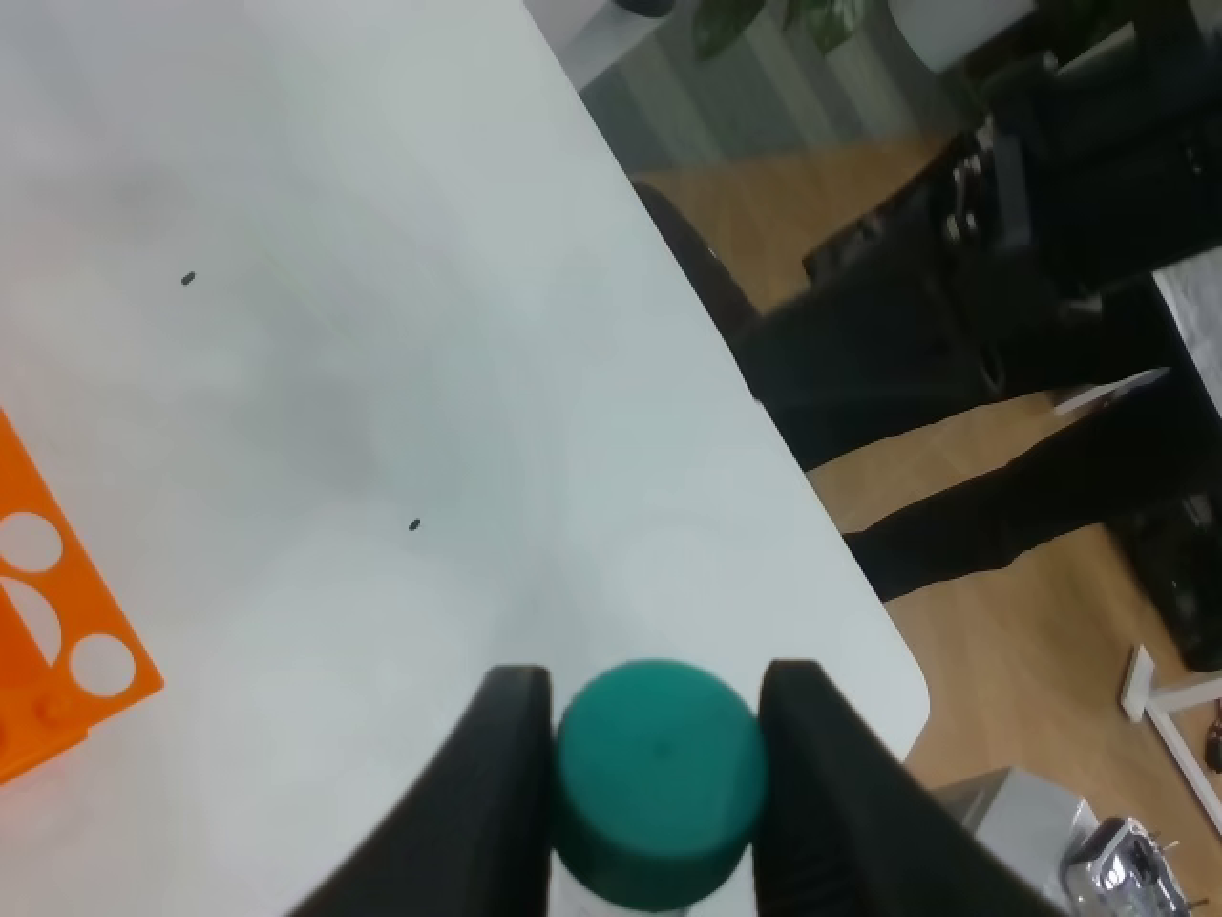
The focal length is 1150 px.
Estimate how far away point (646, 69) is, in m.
2.46
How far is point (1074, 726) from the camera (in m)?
2.44
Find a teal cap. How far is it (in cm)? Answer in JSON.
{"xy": [659, 780], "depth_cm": 10.5}
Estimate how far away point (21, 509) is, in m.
0.29
